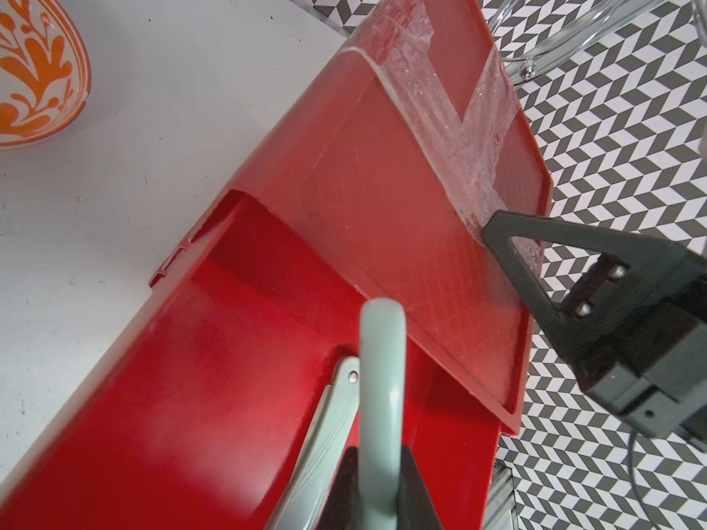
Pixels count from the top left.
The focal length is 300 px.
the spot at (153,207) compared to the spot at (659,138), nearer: spot at (153,207)
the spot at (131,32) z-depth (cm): 26.2
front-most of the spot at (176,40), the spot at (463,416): spot at (463,416)
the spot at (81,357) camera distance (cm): 21.1
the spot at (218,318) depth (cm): 13.6
